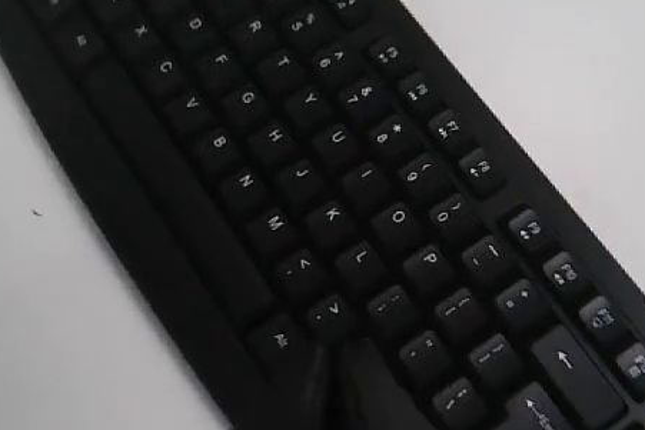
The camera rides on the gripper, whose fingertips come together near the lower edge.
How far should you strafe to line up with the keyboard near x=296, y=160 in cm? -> Estimate: 0.9 centimeters to the left.
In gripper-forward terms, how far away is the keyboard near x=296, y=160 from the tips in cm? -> Roughly 15.5 centimeters ahead of the tips.
